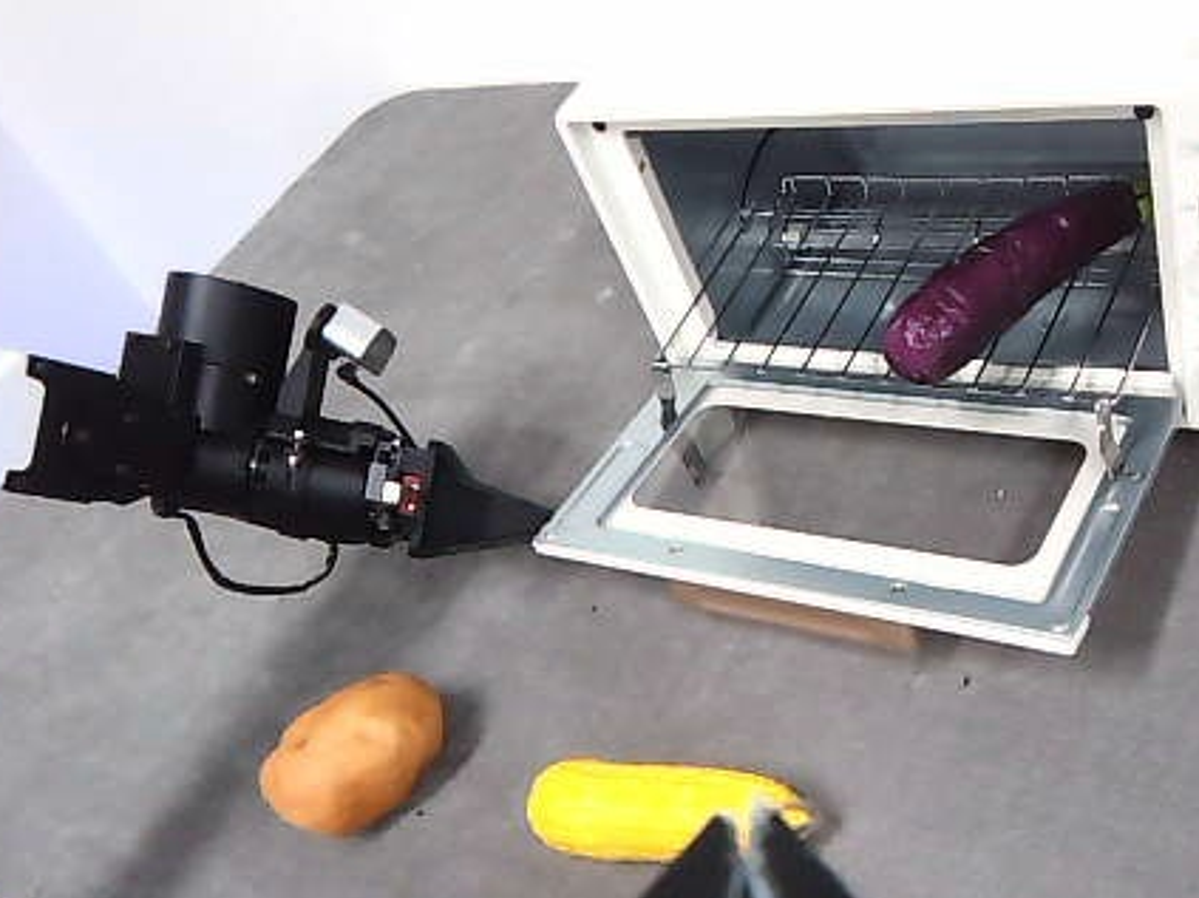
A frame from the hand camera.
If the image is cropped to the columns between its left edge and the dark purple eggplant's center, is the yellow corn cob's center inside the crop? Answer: yes
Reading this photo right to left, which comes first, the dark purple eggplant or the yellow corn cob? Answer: the dark purple eggplant
